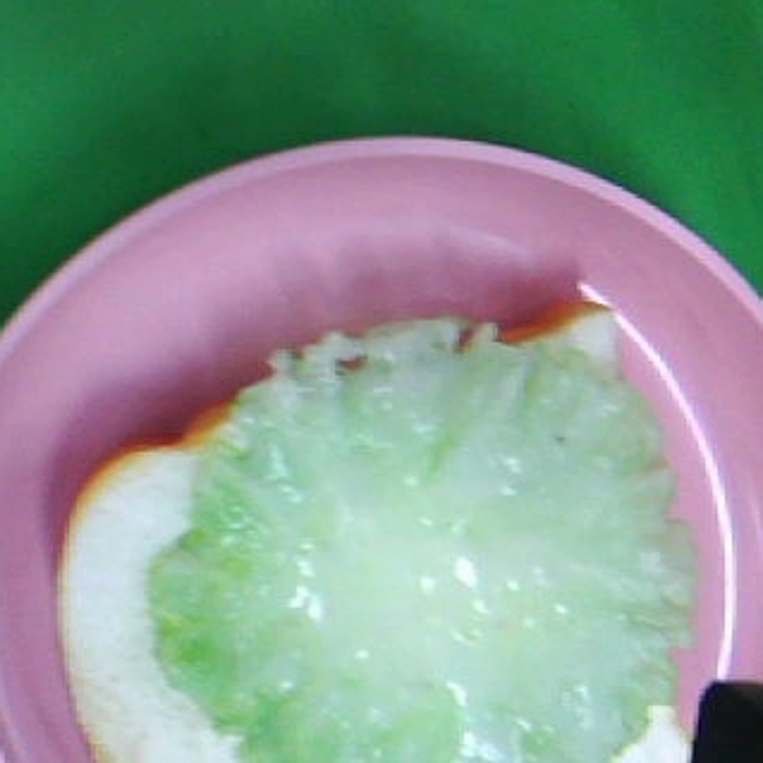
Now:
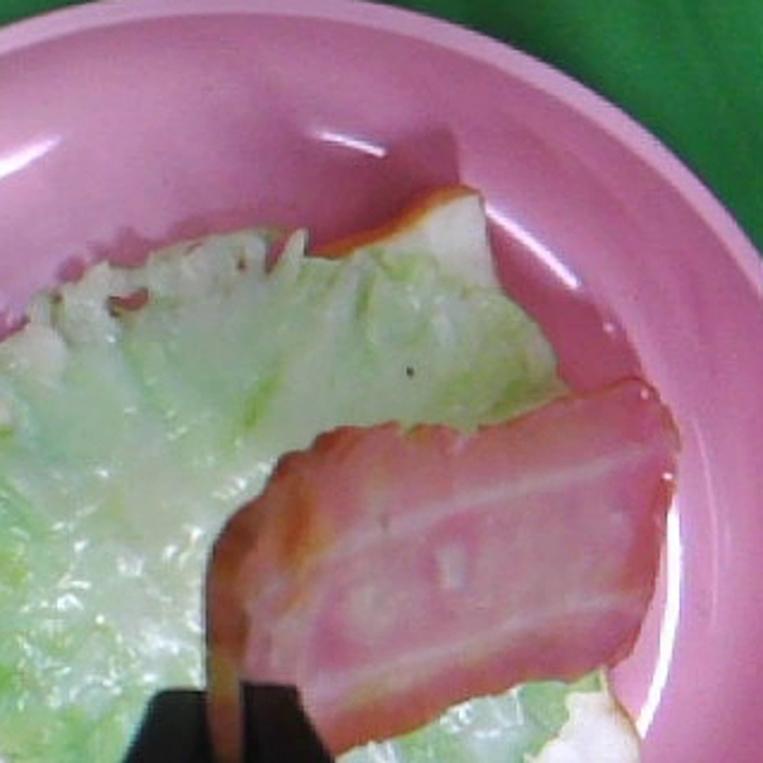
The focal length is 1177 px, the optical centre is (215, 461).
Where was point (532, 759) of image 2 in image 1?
[615, 758]
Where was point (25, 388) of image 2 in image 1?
[263, 422]
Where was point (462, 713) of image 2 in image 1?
[569, 717]
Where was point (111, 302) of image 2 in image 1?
[337, 363]
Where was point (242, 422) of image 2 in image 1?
[430, 466]
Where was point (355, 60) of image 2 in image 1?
[533, 204]
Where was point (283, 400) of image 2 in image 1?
[462, 450]
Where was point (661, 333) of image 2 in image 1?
[726, 429]
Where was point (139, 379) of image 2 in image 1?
[355, 424]
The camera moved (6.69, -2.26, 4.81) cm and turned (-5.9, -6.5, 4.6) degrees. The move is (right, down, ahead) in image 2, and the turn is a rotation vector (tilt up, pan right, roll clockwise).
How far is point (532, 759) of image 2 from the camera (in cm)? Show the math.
Same point in image 1: (615, 758)
Lens distortion: small
With the camera's turn undone = (615, 758) rotated by (5.9, 6.5, -4.6) degrees = (780, 604)
Shift in x = 780 - 532 = 248 px
Pixels from centre = 780 - 215 = 565 px
Depth = (focal length * move right - pixels from centre * move ahead) / shift = (1177 * 6.69 - 565 * 4.81) / 248 = (7874.13 - 2717.65) / 248 = 5156.48 / 248 = 20.8 cm
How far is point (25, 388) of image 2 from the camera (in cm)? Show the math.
Same point in image 1: (263, 422)
Lens distortion: small
With the camera's turn undone = (263, 422) rotated by (5.9, 6.5, -4.6) degrees = (391, 289)
Shift in x = 391 - 25 = 366 px
Pixels from centre = 391 - 215 = 176 px
Depth = (focal length * move right - pixels from centre * move ahead) / shift = (1177 * 6.69 - 176 * 4.81) / 366 = (7874.13 - 846.56) / 366 = 7027.57 / 366 = 19.2 cm
